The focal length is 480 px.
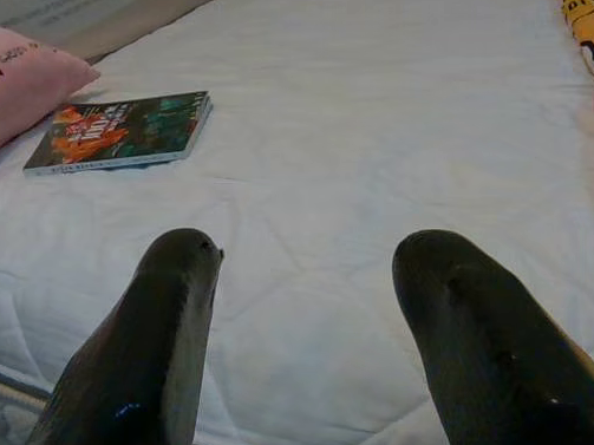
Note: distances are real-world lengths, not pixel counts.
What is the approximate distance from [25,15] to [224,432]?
0.821 meters

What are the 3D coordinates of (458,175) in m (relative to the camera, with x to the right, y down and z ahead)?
(0.133, -0.039, 0.404)

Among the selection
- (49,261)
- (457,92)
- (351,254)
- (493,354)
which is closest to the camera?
(493,354)

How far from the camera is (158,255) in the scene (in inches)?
3.38

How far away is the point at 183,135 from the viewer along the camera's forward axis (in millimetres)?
521

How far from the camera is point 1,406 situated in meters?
0.416

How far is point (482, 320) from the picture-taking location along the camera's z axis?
0.238ft

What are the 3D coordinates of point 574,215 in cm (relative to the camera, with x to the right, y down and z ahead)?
(19.0, -0.5, 34.1)

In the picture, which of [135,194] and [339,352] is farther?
[135,194]

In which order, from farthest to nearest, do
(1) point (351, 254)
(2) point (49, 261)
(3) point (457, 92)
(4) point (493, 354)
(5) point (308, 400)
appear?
1. (3) point (457, 92)
2. (2) point (49, 261)
3. (1) point (351, 254)
4. (5) point (308, 400)
5. (4) point (493, 354)

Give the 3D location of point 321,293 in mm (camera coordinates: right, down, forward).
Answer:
(16, 48, 332)

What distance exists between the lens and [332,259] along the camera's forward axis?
0.352m

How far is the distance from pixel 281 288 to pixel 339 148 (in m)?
0.185

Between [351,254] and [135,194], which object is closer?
[351,254]

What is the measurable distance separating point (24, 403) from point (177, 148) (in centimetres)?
27.5

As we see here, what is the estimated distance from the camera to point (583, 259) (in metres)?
0.312

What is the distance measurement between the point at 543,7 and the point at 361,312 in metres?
0.592

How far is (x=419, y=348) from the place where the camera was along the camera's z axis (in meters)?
0.100

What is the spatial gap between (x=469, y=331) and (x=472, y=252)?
0.064 ft

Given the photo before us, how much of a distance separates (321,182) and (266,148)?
0.095m

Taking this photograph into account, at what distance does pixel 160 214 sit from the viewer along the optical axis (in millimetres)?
429

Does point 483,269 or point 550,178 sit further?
point 550,178

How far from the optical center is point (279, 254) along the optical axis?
1.198 ft
